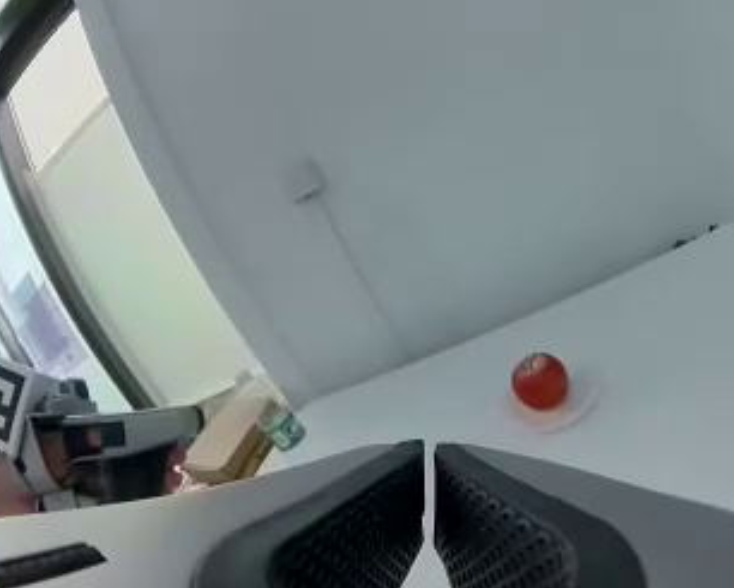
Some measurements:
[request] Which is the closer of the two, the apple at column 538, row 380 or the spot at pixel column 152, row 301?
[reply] the apple at column 538, row 380
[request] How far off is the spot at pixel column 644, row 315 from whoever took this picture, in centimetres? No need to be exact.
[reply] roughly 49 centimetres
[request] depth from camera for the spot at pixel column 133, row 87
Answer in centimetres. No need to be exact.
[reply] roughly 77 centimetres
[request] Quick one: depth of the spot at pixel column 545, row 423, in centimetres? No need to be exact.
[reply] roughly 44 centimetres
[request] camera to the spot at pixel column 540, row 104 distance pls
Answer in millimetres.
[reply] roughly 670 millimetres
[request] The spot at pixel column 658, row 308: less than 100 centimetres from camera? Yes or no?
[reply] yes
